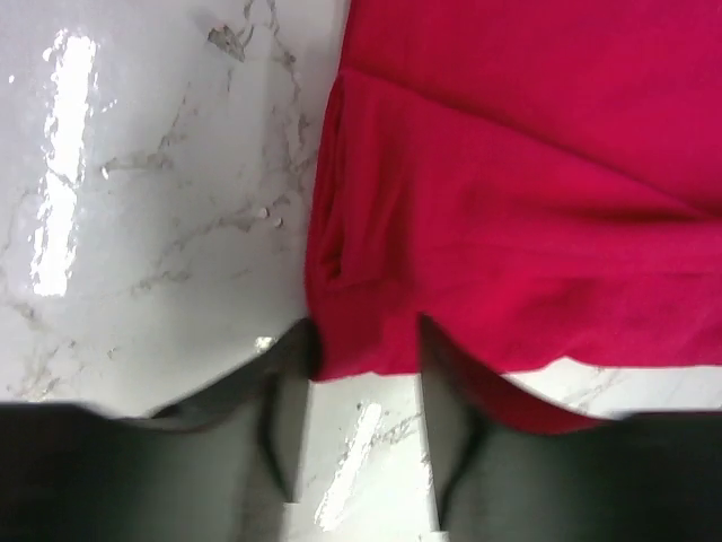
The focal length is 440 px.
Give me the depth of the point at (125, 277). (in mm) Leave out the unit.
123
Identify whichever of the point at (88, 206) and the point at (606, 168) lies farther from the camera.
point at (606, 168)
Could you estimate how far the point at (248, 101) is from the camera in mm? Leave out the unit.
115
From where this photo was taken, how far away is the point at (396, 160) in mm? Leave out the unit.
130
